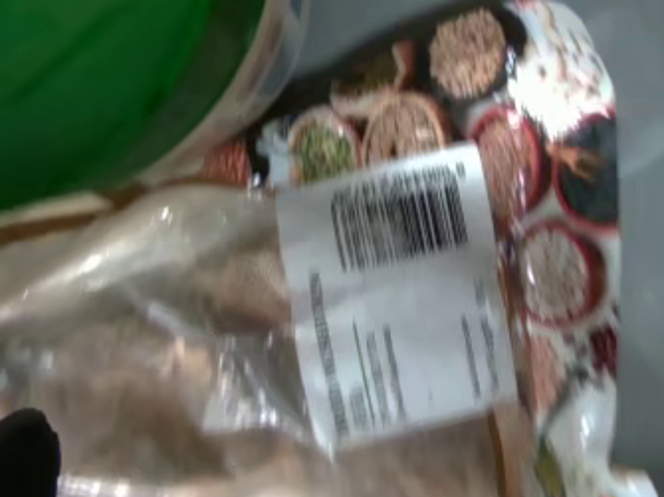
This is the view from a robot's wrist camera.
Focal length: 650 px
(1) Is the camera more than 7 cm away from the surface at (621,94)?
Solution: yes
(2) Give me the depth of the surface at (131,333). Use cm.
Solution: 15.0
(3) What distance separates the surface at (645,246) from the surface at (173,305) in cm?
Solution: 11.0
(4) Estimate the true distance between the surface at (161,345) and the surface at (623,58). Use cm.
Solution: 12.2
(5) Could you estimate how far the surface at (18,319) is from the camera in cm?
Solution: 15.0
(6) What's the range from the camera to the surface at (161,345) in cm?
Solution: 15.0
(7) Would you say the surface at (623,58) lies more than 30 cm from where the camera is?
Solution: no
